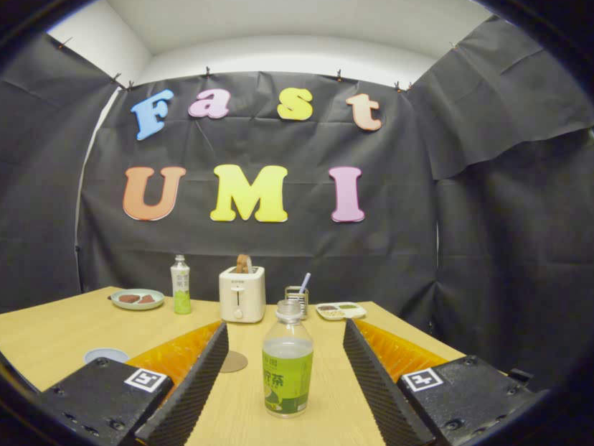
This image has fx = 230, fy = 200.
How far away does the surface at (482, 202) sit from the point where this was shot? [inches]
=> 27.5
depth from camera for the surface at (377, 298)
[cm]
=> 93.8
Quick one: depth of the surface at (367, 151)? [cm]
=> 102.4
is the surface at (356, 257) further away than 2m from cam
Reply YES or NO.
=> NO
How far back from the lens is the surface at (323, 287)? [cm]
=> 94.4
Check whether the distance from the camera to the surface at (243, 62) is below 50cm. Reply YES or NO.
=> NO
